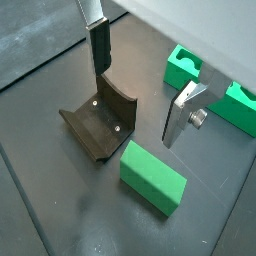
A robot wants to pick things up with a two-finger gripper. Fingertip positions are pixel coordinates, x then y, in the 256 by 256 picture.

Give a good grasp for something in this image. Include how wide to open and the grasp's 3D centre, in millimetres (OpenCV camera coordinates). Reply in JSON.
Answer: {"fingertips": [[135, 205], [161, 157]], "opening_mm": 82, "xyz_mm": [42, 66, 266]}

